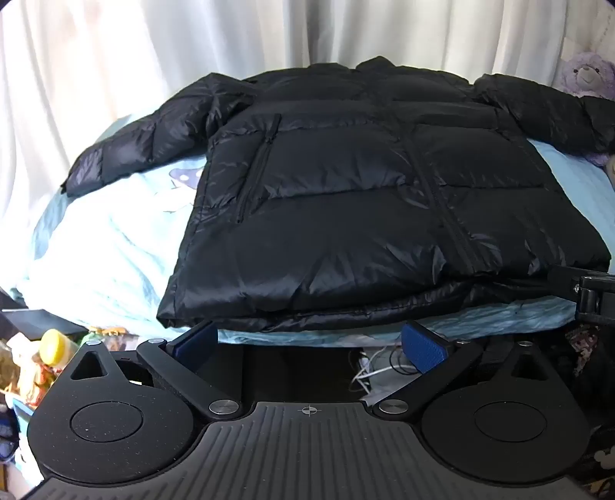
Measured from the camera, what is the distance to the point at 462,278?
23.3cm

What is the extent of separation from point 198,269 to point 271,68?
0.670 metres

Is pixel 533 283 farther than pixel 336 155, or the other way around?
pixel 336 155

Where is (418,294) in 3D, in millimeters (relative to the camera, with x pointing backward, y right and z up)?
(-237, 94, -32)

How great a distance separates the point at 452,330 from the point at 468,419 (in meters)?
0.308

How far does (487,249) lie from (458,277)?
1.82 inches

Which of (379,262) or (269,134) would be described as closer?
(379,262)

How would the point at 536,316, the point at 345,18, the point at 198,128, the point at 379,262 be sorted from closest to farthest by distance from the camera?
the point at 379,262, the point at 536,316, the point at 198,128, the point at 345,18

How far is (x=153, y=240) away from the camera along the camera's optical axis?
1.205 ft

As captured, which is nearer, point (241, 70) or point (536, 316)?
point (536, 316)

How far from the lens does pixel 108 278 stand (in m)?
0.324

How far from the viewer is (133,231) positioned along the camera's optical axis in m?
0.380

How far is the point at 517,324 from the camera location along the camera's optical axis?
0.333 m

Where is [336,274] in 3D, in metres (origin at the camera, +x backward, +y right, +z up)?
(-0.228, 0.021, -0.014)

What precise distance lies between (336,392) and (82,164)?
0.873m

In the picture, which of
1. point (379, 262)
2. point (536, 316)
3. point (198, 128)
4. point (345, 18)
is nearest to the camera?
point (379, 262)

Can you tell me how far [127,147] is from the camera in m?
0.449

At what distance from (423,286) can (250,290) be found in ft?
0.468

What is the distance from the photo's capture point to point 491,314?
0.297m

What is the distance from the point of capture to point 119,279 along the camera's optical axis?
0.321 meters

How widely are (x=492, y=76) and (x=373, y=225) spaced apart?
0.608 m

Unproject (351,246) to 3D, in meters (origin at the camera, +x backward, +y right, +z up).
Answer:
(-0.242, 0.035, 0.008)

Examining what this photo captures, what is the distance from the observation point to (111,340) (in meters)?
0.285
